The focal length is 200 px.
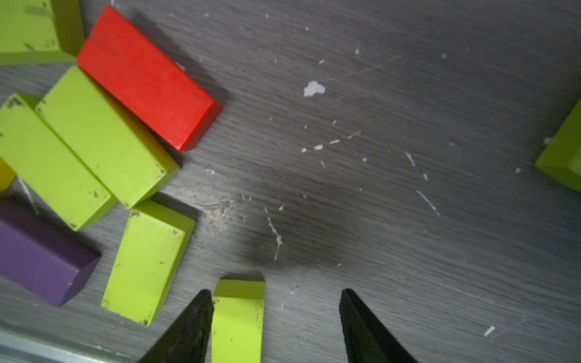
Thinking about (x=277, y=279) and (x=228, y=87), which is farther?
(x=277, y=279)

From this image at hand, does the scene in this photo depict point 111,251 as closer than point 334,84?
No

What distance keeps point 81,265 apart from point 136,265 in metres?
0.033

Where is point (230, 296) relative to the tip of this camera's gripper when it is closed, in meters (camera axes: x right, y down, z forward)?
(-0.028, 0.008, 0.018)

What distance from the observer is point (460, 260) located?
0.394 ft

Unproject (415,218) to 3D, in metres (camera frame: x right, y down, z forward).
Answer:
(0.078, 0.019, 0.116)

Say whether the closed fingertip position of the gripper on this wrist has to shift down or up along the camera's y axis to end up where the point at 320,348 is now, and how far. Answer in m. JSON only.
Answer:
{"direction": "down", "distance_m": 0.051}

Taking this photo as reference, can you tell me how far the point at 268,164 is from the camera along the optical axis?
0.111 m

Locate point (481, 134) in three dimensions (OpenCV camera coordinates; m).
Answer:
(0.106, -0.024, 0.107)

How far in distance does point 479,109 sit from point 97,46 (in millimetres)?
186

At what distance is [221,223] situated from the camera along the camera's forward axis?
11.8 centimetres

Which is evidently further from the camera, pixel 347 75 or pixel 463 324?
pixel 463 324

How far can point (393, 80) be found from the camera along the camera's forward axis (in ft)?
0.334

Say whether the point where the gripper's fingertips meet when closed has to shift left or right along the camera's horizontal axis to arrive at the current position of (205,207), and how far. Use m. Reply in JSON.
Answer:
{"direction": "left", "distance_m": 0.043}

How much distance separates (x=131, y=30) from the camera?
8.9cm

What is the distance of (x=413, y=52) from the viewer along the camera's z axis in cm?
9.9

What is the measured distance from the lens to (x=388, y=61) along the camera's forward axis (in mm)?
100

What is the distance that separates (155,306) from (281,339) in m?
0.079

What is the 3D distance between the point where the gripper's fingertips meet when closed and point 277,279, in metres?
0.030

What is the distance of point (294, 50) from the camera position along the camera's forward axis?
100mm

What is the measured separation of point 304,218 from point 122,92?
107 mm

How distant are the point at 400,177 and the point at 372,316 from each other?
0.227 ft

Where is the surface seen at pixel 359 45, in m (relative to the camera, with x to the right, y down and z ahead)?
(0.039, -0.062, 0.099)

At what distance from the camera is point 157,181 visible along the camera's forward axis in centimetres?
10.1

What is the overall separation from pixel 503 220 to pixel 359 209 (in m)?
0.083
